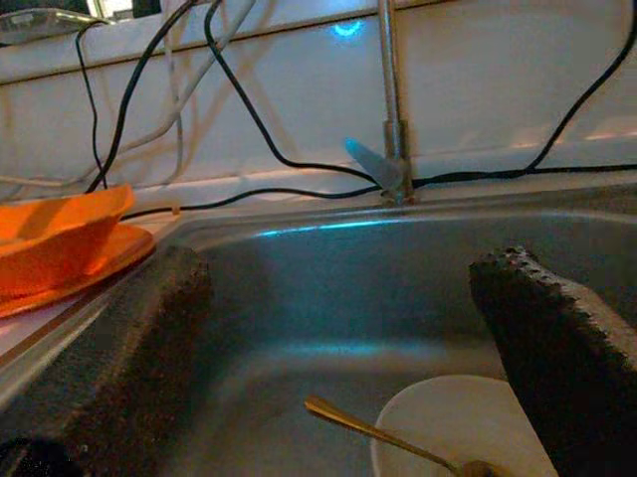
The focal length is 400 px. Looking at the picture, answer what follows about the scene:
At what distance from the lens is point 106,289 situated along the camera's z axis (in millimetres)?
343

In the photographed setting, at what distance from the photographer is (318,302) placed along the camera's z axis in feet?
1.450

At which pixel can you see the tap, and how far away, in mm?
[389,99], 401 mm

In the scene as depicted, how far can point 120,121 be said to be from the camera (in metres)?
0.428

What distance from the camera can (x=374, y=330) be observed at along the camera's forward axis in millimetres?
439

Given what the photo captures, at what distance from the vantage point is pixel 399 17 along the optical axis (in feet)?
1.318

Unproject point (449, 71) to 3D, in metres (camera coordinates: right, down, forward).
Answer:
(0.139, -0.173, 0.419)

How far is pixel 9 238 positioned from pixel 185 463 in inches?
11.39

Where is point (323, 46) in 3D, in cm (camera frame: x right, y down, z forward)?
(0.7, -19.9, 41.9)

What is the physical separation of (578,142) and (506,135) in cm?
7.4

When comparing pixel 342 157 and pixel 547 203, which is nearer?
pixel 547 203

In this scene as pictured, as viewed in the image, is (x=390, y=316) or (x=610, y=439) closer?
(x=610, y=439)

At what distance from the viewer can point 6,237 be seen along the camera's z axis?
1.351ft

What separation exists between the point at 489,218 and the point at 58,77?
52.9 cm

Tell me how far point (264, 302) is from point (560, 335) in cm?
39.1

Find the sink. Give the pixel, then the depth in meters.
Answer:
(329,298), 0.438 meters

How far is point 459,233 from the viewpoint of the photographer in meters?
0.389

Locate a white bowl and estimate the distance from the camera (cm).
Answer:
(448, 433), 31.0 cm

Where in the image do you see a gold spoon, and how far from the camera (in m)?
[373, 429], 0.310 m

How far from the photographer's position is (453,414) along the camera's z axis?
0.324 metres

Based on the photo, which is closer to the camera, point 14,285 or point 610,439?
point 610,439
